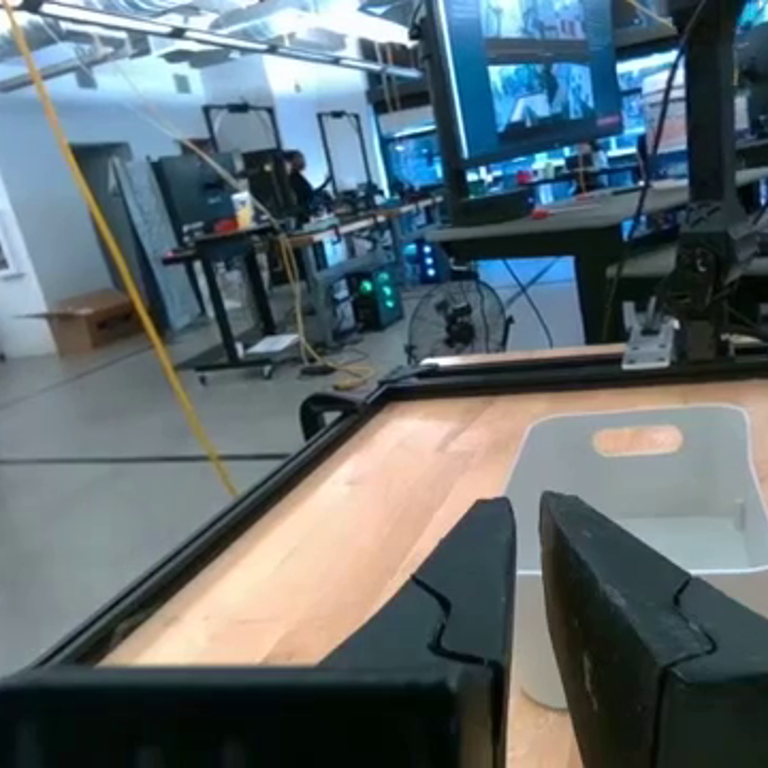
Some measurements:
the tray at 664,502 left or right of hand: right
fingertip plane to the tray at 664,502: 31.2 cm
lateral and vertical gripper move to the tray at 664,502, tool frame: 12.8 cm to the right; 17.1 cm down
